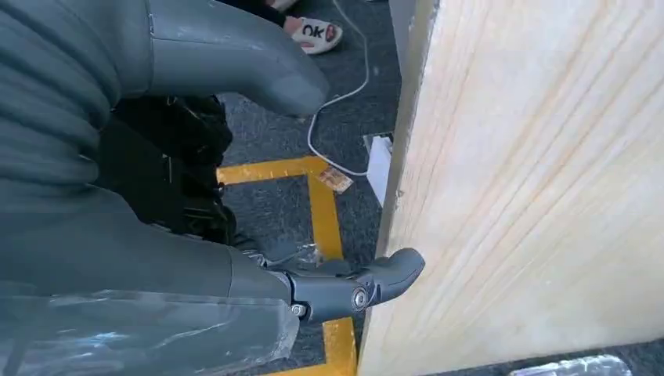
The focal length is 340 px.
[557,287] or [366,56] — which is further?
[366,56]

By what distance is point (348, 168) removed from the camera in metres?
1.000

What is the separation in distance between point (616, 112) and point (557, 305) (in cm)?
28.7

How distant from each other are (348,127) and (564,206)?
3.193ft

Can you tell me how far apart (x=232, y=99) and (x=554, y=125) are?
1198 millimetres

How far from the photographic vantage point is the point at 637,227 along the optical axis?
0.205 metres

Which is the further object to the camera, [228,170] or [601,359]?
[228,170]

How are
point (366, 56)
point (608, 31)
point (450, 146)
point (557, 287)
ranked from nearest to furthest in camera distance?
point (608, 31) < point (450, 146) < point (557, 287) < point (366, 56)

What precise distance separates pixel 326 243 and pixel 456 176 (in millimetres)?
715

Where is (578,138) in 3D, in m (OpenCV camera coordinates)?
(0.094, -0.020, 0.129)

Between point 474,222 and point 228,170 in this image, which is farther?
point 228,170

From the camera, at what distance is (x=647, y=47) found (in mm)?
99

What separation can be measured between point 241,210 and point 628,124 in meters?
0.849

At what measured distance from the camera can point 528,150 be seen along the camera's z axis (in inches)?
5.18

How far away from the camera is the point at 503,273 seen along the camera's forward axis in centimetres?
24.1

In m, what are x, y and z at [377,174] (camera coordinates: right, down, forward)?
(0.119, -0.043, 0.892)

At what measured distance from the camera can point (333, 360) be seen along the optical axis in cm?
67.4

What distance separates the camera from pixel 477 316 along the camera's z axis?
13.22 inches

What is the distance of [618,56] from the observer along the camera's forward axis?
100 millimetres

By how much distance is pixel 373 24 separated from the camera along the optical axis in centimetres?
160.6

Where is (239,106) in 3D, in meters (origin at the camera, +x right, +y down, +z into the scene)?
(-0.320, -0.290, 1.173)

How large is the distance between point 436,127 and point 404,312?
22.2 cm

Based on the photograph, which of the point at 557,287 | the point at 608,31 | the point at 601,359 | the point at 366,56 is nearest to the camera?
the point at 608,31
